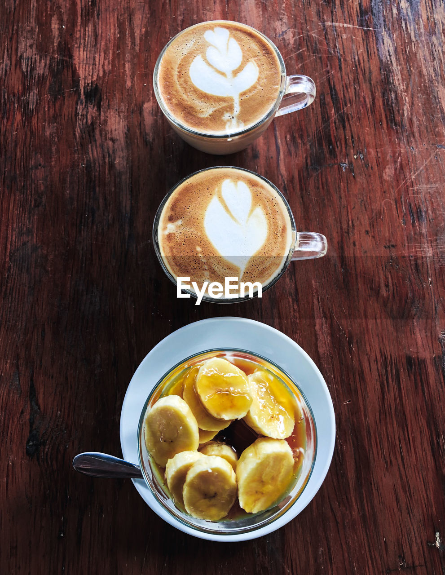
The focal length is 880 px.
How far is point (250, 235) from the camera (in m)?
0.593
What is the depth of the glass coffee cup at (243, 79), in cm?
60.1
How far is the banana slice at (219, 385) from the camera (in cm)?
54.4
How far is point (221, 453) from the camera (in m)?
0.553
